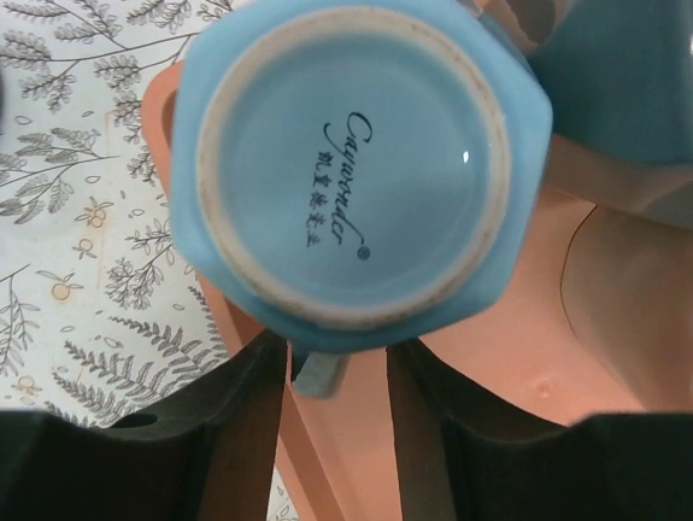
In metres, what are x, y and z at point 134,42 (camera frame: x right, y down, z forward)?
(-0.085, -0.087, 0.190)

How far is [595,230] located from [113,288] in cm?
20.5

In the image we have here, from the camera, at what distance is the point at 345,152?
0.070 metres

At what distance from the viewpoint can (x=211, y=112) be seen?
6.8 cm

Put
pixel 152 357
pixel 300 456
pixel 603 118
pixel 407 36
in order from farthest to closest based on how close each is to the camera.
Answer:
pixel 152 357 > pixel 300 456 > pixel 603 118 > pixel 407 36

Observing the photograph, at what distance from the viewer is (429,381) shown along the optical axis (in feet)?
0.314

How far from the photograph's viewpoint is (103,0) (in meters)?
0.187

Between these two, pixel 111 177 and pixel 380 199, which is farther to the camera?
pixel 111 177

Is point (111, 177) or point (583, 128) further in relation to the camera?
point (111, 177)

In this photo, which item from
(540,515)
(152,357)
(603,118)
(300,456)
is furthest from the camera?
(152,357)

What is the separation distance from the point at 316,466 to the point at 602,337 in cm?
13.1

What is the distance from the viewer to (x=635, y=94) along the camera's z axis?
7.8 cm

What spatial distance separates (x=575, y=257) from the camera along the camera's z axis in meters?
0.179

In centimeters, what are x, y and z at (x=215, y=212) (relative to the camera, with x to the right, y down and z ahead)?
(-2.0, -0.7, 7.3)

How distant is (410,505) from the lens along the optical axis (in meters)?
0.100

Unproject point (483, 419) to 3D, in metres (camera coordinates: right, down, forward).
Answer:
(0.022, 0.025, 0.075)

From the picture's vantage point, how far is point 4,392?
23.5 cm

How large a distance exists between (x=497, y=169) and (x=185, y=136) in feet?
0.152

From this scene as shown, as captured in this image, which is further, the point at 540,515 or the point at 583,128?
the point at 583,128

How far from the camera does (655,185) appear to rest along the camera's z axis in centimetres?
8.7

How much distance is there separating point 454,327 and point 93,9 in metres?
0.194

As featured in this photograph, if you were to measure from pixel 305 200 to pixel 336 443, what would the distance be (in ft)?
0.550
